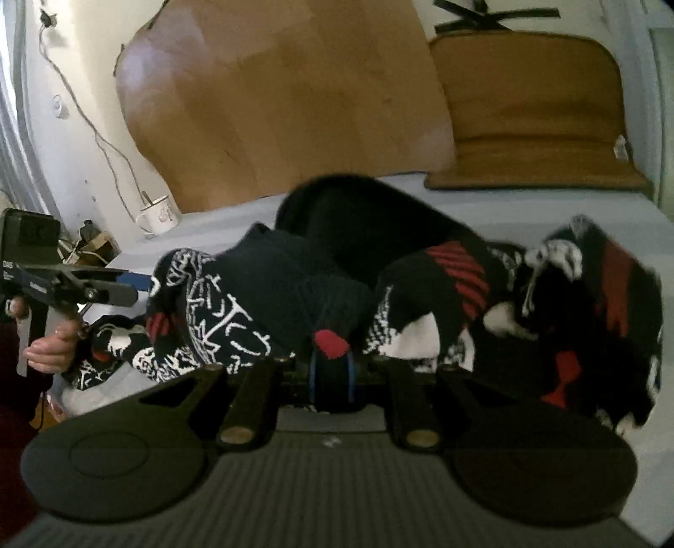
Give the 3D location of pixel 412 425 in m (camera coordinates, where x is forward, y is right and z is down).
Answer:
(0.060, 0.017, 0.032)

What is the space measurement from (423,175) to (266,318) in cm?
41.8

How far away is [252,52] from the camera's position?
1.690 feet

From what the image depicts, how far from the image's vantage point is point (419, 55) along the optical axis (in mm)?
408

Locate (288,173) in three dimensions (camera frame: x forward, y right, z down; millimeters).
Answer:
(654, -93, -221)

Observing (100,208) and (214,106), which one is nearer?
(214,106)

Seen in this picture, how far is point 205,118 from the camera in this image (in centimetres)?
65.1

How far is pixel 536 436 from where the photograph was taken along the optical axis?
49mm

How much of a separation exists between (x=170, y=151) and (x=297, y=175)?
16.24 inches

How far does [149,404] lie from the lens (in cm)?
6.1

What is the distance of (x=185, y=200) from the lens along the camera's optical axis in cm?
83.0

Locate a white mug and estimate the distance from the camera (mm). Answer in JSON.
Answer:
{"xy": [157, 215], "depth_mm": 723}

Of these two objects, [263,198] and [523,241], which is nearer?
[523,241]

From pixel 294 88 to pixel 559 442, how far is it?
2.109 ft

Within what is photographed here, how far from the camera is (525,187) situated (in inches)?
13.69

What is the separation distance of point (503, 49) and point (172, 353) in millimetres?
577

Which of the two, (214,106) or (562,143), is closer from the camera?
(562,143)

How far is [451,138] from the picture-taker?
467 millimetres
